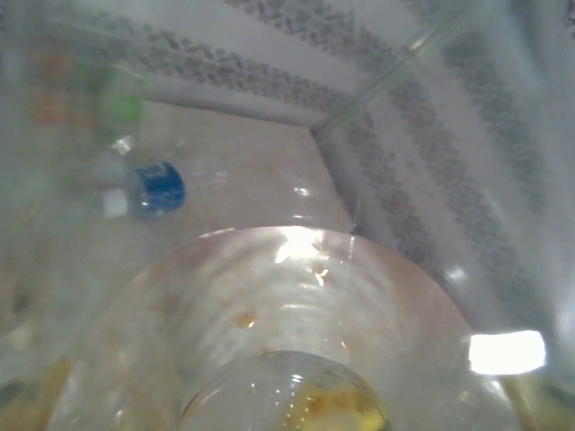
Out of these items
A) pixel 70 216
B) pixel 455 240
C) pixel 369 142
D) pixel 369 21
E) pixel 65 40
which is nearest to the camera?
pixel 70 216

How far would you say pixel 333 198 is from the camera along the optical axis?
2.413ft

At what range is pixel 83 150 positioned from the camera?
1.254 feet

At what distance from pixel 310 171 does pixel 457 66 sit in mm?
334

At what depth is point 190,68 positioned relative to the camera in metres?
0.520

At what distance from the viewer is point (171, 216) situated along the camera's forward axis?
1.495ft

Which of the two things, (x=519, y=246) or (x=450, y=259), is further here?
(x=450, y=259)

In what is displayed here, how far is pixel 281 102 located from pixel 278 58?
12.7 cm

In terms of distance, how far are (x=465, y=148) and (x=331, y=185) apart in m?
0.264

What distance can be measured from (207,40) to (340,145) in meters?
0.429

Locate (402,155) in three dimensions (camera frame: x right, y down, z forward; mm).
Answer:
(251, -130, 734)

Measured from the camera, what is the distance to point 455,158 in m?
0.666

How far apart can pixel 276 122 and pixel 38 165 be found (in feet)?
1.489

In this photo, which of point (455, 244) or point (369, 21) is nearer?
point (369, 21)

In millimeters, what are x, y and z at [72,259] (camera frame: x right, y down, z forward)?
(-212, 42, 356)

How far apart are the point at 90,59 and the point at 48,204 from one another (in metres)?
0.196

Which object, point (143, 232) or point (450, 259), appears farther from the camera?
point (450, 259)

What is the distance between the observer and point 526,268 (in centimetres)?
60.0

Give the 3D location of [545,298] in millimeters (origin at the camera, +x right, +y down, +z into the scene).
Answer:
(443, 134, 586)

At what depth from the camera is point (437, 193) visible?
2.269ft

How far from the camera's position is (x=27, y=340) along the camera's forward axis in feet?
0.998

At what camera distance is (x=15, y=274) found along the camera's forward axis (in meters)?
0.320

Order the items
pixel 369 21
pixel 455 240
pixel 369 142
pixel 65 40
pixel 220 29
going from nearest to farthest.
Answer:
pixel 65 40 < pixel 220 29 < pixel 369 21 < pixel 455 240 < pixel 369 142
